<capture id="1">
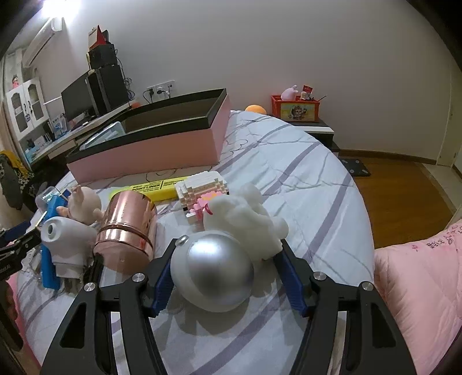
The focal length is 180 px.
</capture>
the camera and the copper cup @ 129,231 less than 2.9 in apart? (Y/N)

N.

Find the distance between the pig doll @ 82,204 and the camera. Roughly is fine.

5 in.

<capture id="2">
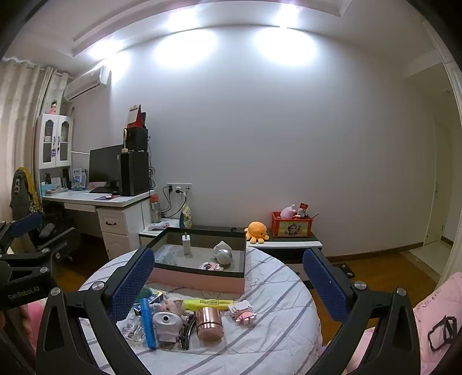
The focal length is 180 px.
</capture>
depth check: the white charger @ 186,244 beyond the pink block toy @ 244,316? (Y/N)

Y.

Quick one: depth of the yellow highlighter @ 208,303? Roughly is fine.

12 in.

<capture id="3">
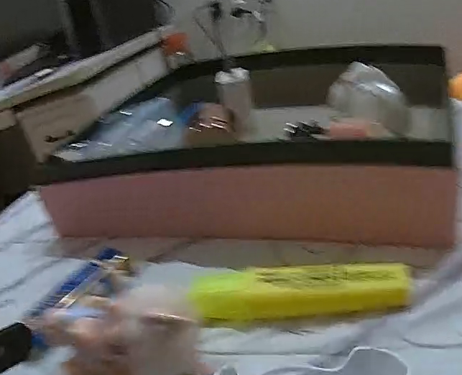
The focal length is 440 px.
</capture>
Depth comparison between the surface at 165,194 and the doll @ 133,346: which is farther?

The surface at 165,194.

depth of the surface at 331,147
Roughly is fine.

8 in.

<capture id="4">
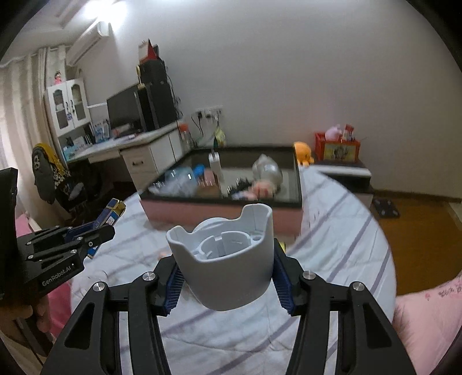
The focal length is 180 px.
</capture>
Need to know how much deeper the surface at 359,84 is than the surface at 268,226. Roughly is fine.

30 in.

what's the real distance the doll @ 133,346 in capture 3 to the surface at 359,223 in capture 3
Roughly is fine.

5 in.

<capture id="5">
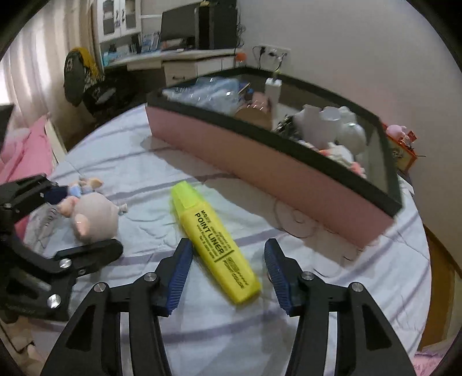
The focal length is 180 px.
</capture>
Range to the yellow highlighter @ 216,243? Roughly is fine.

4 in.

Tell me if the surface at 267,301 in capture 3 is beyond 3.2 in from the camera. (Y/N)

Y.

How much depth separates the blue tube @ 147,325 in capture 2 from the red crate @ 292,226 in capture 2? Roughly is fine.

44 in.

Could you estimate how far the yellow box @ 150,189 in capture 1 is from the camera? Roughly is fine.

6 in.

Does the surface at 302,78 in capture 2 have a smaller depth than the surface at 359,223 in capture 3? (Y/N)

N.

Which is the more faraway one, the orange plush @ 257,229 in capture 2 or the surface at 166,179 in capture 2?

The surface at 166,179 in capture 2.

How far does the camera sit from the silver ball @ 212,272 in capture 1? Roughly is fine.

3 in.

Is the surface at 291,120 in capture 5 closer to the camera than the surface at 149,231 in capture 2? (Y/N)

Y.

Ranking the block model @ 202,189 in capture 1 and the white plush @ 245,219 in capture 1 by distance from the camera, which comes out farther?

The block model.

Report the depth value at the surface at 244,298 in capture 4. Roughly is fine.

3 in.

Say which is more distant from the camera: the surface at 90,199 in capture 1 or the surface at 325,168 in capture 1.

The surface at 325,168 in capture 1.

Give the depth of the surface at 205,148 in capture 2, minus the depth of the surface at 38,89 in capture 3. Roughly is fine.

13 in.

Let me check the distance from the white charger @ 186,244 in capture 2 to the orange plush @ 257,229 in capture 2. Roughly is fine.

33 in.

